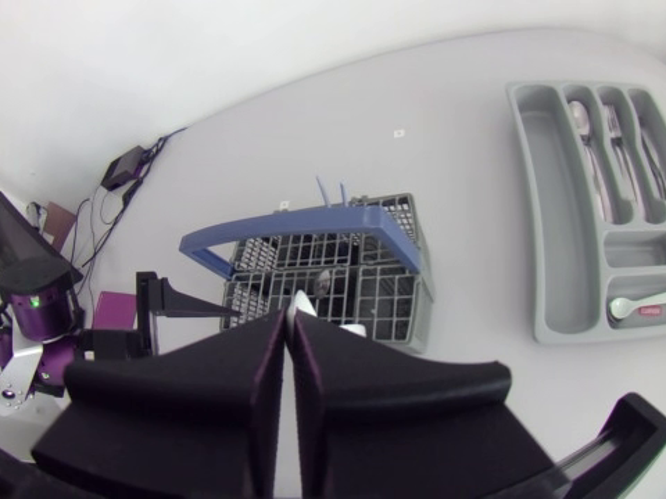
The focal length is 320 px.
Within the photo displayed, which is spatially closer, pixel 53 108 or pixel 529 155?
pixel 529 155

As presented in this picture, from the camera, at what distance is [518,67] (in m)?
0.442

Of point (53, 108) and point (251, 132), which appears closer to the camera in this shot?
point (251, 132)

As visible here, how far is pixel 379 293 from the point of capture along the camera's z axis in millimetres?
278

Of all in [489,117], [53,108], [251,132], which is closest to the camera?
[489,117]

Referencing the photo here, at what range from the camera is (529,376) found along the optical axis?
0.284 meters

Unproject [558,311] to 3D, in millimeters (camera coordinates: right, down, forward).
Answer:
(265, 74, 294)

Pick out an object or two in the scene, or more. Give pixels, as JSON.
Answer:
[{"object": "white spoon", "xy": [641, 304]}, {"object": "organizer", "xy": [566, 222]}]

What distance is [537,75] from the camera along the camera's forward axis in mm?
416

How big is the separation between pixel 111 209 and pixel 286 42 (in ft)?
2.767

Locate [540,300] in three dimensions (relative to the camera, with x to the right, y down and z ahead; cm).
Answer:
(22.2, 5.5, 28.0)

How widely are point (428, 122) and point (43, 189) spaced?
86.42 inches

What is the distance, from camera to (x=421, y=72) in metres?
0.537

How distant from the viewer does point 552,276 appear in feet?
1.024

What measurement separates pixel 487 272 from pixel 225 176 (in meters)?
0.564

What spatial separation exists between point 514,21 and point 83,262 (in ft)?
4.871

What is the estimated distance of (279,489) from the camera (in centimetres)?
33.5

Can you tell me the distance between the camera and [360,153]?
0.519 metres
